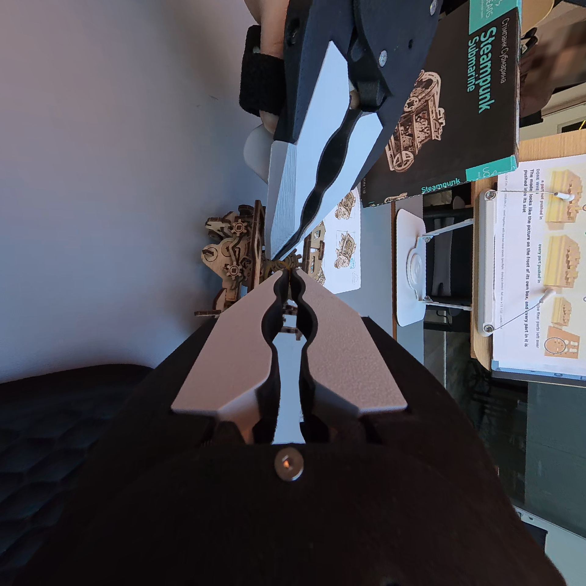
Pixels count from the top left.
Q1. What's the camera's distance to point (x=17, y=135)? Tell me briefly.
A1. About 4.9 inches.

Q2. What's the camera's distance to point (x=196, y=289)? Tell me briefly.
A2. About 7.5 inches.

Q3. What's the camera's distance to point (x=437, y=363)? Tell me briefly.
A3. About 134.2 inches.

Q4. What's the camera's distance to point (x=128, y=128)? Tell me briefly.
A4. About 6.2 inches.

